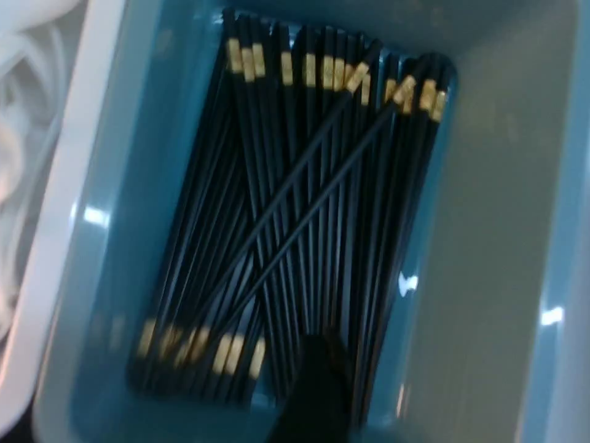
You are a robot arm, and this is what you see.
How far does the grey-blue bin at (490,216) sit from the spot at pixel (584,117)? 2.7 in
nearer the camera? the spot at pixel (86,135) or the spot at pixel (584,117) The spot at pixel (86,135)
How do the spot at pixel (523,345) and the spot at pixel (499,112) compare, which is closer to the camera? The spot at pixel (523,345)
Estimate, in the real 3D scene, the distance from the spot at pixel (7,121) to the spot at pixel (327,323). 8.2 in
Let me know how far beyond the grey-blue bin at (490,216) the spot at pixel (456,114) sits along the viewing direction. 1.9 in
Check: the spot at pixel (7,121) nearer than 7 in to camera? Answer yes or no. No
